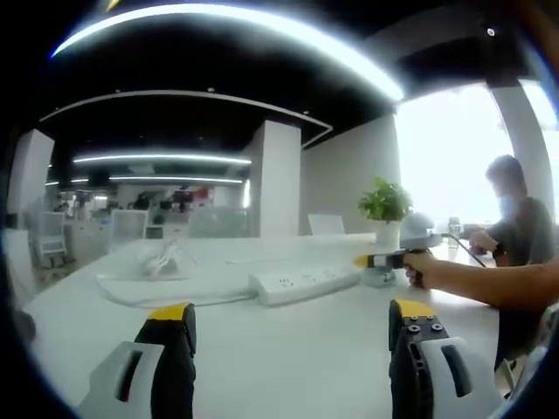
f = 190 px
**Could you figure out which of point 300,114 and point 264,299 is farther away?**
Point 300,114

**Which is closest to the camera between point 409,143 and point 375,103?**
Point 409,143

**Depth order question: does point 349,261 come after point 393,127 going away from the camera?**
No

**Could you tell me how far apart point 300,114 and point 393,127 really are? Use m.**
1.45 metres

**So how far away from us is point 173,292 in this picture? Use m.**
0.26 metres

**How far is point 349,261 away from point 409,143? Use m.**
2.19 metres

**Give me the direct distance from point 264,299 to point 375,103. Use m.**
2.99 metres

